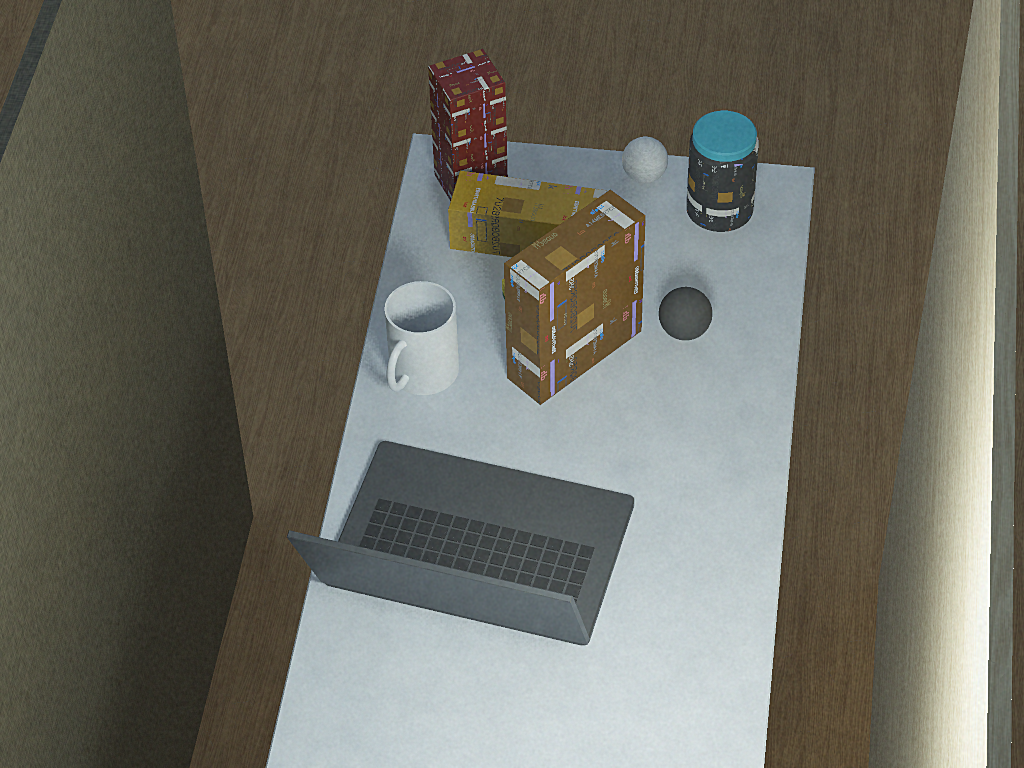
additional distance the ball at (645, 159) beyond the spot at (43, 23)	0.50 m
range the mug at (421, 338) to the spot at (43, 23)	0.58 m
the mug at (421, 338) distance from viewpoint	2.97 m
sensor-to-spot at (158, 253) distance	3.30 m
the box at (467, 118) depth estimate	3.14 m
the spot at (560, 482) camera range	2.95 m
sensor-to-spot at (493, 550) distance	2.88 m
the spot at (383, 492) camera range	2.94 m
